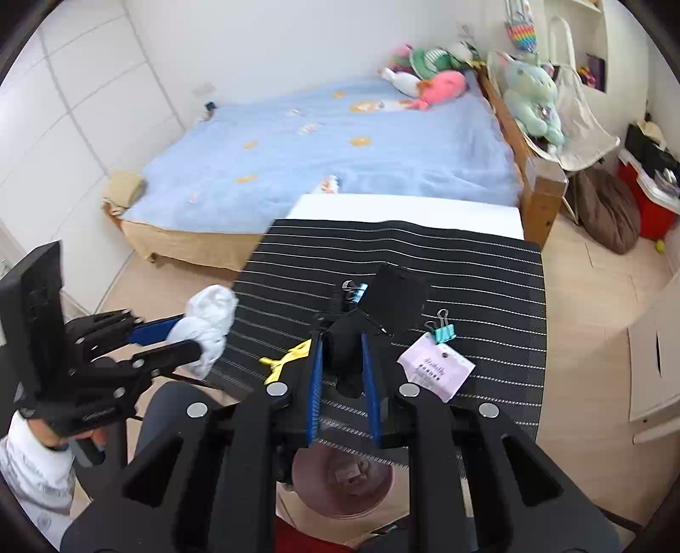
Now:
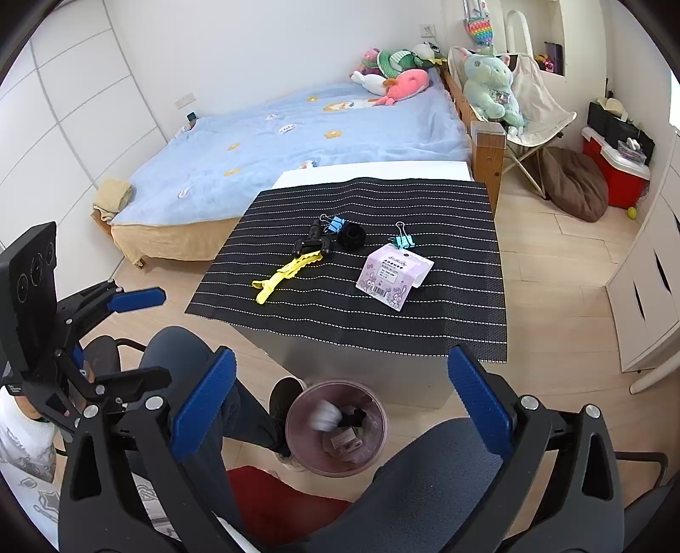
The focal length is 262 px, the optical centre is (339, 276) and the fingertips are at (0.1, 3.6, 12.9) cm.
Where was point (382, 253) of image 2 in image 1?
[418, 352]
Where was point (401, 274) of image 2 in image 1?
[437, 388]
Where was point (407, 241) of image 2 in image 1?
[448, 334]
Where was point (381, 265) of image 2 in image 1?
[415, 372]
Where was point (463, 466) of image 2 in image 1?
out of view
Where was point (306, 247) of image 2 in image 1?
[326, 323]
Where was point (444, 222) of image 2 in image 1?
[489, 305]
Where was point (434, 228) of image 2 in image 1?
[480, 313]
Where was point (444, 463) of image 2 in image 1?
out of view
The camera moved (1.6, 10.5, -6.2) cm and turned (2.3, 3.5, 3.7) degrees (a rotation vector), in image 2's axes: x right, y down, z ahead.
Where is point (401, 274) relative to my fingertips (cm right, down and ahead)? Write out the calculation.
In image 1: (437, 388)
Lens distortion: too large to triangulate
Estimated depth ≈ 27.2 cm
Right of the camera = (x - centre x) * depth / focal length = (401 - 339) * 27.2 / 262 = 6.4 cm
Down from the camera = (y - centre y) * depth / focal length = (274 - 276) * 27.2 / 262 = -0.2 cm
Offset = (right, down, depth) - fingertips = (6.4, -0.2, 27.2) - (0.1, 3.6, 12.9) = (6.3, -3.8, 14.3) cm
Would closing now pinch that exact spot? no
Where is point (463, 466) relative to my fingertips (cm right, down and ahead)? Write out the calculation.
In image 1: out of view, so can't triangulate
Estimated depth ≈ 14.8 cm
Right of the camera ≈ 9.7 cm
Down from the camera ≈ 14.9 cm
Offset = (right, down, depth) - fingertips = (9.7, 14.9, 14.8) - (0.1, 3.6, 12.9) = (9.6, 11.3, 1.9) cm
Would closing now pinch that exact spot? no
